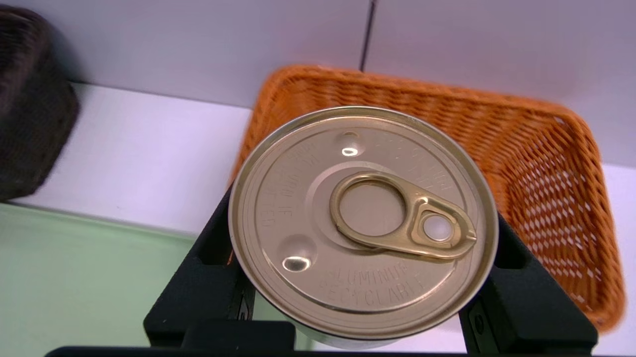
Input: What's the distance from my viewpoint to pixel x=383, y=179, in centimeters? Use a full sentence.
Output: The camera is separated from pixel x=383, y=179 by 8.7 centimeters.
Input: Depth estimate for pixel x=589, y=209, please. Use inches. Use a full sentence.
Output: From the lens, pixel x=589, y=209 is about 10.0 inches away.
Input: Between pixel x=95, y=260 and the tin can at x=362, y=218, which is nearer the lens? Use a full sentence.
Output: Between the tin can at x=362, y=218 and pixel x=95, y=260, the one closer to the camera is the tin can at x=362, y=218.
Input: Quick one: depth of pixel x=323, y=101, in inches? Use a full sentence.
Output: In camera coordinates, pixel x=323, y=101 has a depth of 12.9 inches.
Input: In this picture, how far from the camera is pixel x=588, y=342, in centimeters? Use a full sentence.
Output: The camera sees pixel x=588, y=342 at a depth of 6.5 centimeters.
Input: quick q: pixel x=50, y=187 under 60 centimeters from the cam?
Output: yes
